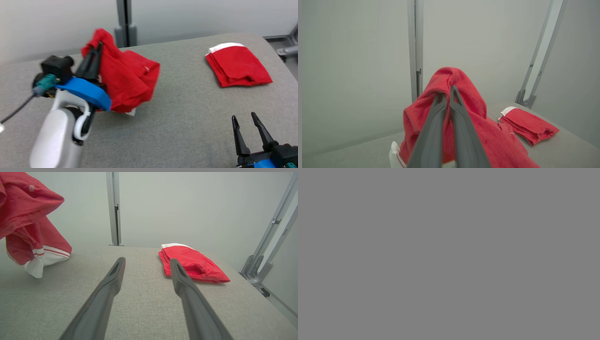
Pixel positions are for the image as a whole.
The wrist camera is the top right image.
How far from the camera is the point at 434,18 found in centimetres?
55.6

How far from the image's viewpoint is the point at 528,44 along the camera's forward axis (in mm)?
977

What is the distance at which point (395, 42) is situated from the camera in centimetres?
51.4

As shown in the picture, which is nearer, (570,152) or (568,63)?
(570,152)

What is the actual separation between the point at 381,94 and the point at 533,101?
125.9 centimetres

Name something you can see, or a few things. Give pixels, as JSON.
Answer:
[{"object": "garment", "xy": [478, 108]}]

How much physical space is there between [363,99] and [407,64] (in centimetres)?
26.5

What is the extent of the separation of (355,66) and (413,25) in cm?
30.4

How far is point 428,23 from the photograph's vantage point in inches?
21.78

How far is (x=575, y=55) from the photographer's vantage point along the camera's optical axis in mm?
793

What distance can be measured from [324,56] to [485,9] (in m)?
0.806

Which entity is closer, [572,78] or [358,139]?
[358,139]

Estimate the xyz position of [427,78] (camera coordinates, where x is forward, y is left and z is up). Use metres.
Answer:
(0.648, 0.131, 0.009)

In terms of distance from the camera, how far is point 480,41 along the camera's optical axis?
28.96 inches

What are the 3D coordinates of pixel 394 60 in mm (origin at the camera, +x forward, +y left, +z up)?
(537, 267, 93)

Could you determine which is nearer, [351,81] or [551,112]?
[351,81]

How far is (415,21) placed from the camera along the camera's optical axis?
1.736ft

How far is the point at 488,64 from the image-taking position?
0.840m
